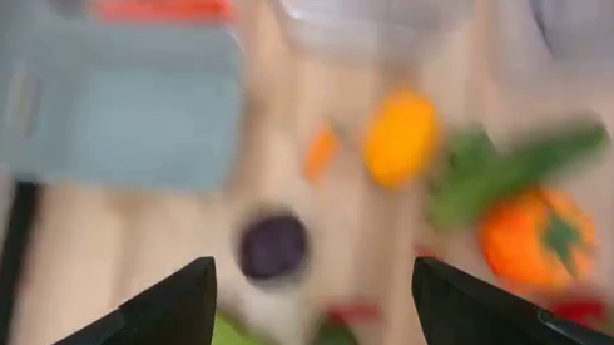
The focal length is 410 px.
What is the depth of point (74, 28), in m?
0.351
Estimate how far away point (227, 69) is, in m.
0.396
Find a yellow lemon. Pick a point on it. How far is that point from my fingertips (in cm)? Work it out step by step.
Where the fingertips would meet: pixel (314, 278), depth ~ 11.0 cm
Yellow lemon: pixel (402, 134), depth ~ 32.7 cm
Ahead = object depth - fingertip depth = 32.7 - 11.0 = 21.7 cm
Right of the fingertips ~ 9.1 cm
Down from the fingertips ~ -7.8 cm
Straight-line distance = sqrt(ahead**2 + right**2 + down**2) = sqrt(21.7**2 + 9.1**2 + (-7.8)**2) = 24.8 cm
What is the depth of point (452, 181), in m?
0.342
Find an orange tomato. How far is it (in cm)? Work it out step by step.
Location: (536, 232)
Edges: (537, 190), (537, 286)
Apparent size = 286 - 190 = 96 px
True size ~ 7.4 cm
Depth = focal length * true size / apparent size = 410 * 7.4 / 96 = 31.6 cm
